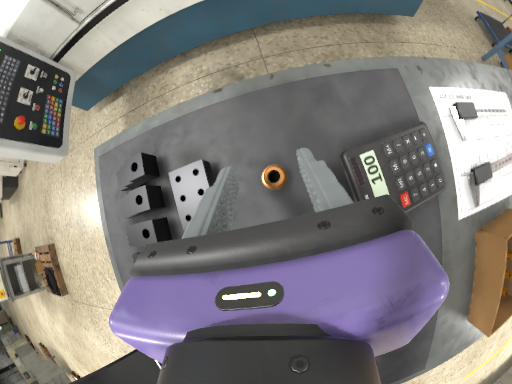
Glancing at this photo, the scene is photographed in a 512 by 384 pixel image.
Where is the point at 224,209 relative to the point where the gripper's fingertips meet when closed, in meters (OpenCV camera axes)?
(-0.031, 0.032, -0.048)

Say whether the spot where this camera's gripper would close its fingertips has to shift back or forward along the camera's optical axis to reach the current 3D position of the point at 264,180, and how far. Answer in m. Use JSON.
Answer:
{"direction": "forward", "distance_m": 0.048}

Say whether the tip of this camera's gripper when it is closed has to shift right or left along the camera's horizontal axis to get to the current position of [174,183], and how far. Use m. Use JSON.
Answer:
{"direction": "left", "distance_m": 0.112}

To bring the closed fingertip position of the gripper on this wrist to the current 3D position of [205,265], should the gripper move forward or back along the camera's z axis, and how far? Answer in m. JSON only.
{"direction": "back", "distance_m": 0.119}

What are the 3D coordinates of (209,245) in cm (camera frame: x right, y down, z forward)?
(-1.8, 2.0, 7.5)

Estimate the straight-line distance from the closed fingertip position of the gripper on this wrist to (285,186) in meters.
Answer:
0.067

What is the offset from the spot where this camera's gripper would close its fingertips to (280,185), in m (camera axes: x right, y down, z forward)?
(0.019, 0.013, 0.056)

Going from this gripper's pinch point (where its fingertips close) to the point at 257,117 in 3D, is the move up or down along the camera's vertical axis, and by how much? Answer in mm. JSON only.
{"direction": "up", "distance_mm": 75}

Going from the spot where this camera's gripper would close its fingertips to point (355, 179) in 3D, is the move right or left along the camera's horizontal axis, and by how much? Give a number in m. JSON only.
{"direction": "right", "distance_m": 0.102}

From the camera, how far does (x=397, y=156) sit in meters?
0.206

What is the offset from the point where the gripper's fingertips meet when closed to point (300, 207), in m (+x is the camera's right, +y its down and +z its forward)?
(0.044, 0.039, 0.058)

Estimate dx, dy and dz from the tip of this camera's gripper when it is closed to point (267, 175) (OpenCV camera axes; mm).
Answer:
(3, 2, 47)

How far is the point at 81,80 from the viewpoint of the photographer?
37.67 inches

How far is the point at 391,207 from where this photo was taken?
0.062 m

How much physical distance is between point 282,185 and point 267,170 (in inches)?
1.04

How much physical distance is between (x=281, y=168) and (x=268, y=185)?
0.028m

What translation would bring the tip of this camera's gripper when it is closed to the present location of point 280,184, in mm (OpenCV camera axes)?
(18, 12, 45)

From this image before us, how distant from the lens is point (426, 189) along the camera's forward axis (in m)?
0.197

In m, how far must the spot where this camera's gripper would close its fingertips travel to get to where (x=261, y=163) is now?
0.067

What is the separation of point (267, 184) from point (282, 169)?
0.090 ft
